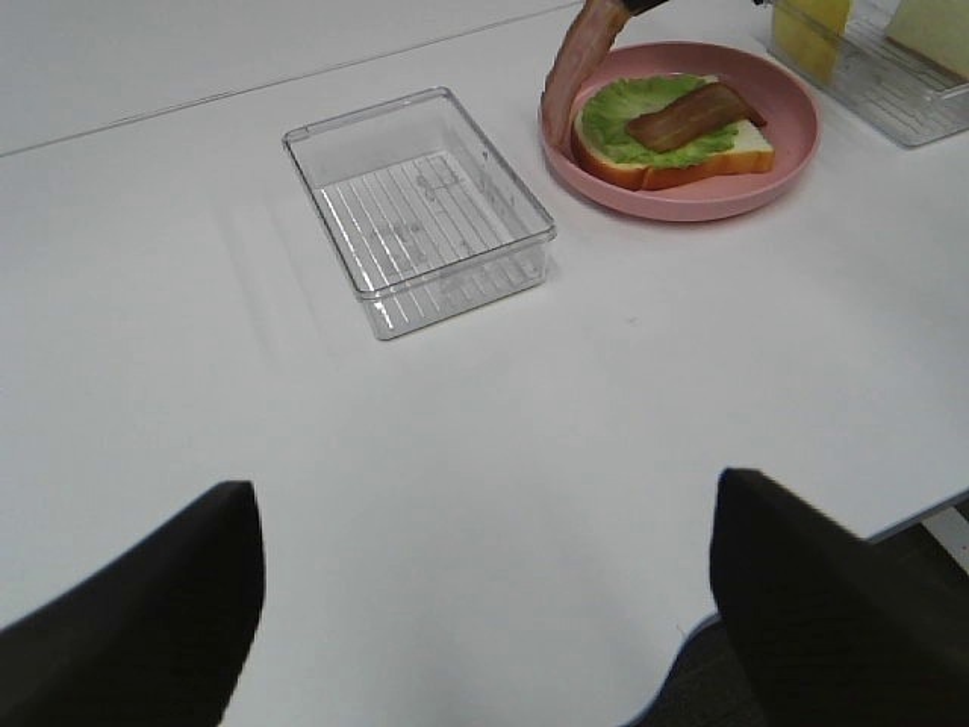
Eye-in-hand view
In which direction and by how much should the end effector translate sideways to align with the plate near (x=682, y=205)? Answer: Right by 14.4 cm
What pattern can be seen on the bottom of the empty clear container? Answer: Parallel straight lines
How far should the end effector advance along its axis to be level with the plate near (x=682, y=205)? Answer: 40.8 cm
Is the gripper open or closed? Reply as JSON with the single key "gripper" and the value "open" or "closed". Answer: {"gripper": "open"}
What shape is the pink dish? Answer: Round
